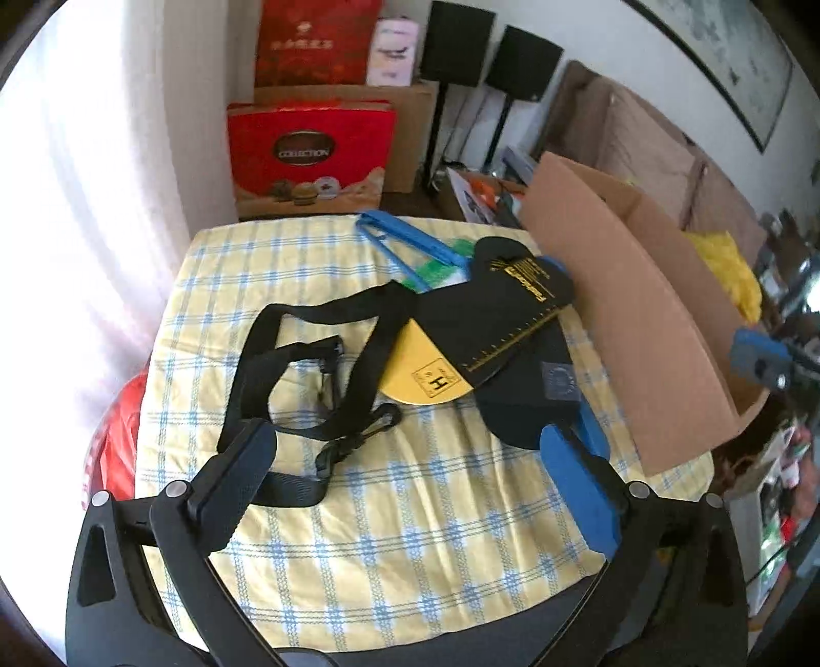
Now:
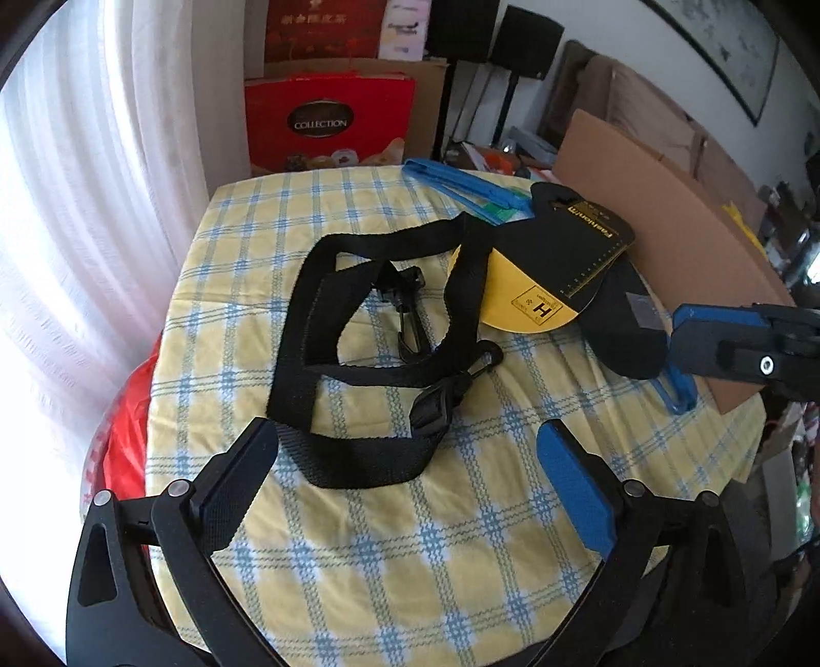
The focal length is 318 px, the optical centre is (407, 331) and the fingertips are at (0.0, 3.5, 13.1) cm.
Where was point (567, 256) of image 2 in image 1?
[484, 325]
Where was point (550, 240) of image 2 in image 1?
[471, 309]
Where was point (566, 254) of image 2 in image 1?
[484, 324]
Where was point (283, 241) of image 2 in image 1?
[243, 297]
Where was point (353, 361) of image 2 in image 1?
[281, 413]
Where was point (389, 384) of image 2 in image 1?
[302, 434]
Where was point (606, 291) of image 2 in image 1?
[519, 361]
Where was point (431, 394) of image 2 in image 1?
[331, 447]
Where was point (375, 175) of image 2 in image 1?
[331, 228]
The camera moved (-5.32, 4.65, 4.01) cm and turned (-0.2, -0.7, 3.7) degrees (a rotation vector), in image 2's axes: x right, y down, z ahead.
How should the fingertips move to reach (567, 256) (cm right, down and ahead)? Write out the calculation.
In image 1: (484, 325)
Lens distortion: too large to triangulate
Estimated depth ≈ 21.0 cm
Right of the camera ≈ 11.9 cm
Down from the camera ≈ -5.5 cm
From the fingertips = (right, down, depth) − fingertips = (11.9, -5.5, 21.0) − (0.0, 3.5, 13.1) = (11.9, -9.0, 7.9) cm
If I closed now, would that point be between the fingertips? no
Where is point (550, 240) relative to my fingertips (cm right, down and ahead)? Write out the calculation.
In image 1: (471, 309)
Lens distortion: too large to triangulate
Estimated depth ≈ 22.0 cm
Right of the camera ≈ 11.1 cm
Down from the camera ≈ -6.9 cm
From the fingertips = (right, down, depth) − fingertips = (11.1, -6.9, 22.0) − (0.0, 3.5, 13.1) = (11.1, -10.4, 8.9) cm
If I closed now, would that point be between the fingertips? no
